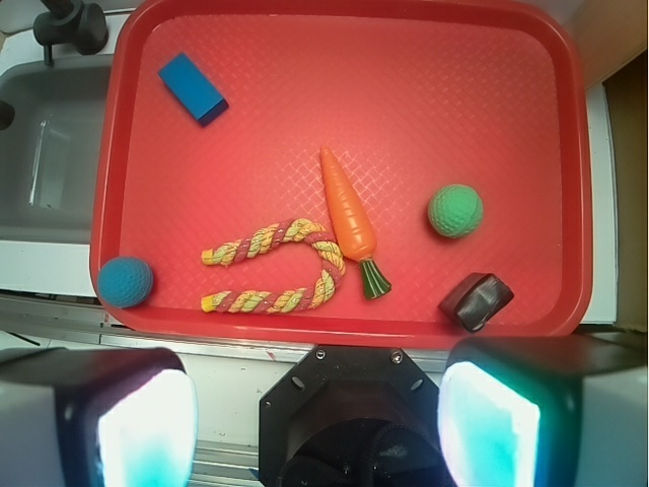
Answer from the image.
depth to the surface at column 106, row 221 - 0.266 m
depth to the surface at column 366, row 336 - 0.249 m
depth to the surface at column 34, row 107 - 0.300 m
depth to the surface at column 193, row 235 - 0.272 m
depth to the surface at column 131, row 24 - 0.273 m
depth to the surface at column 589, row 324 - 0.259 m
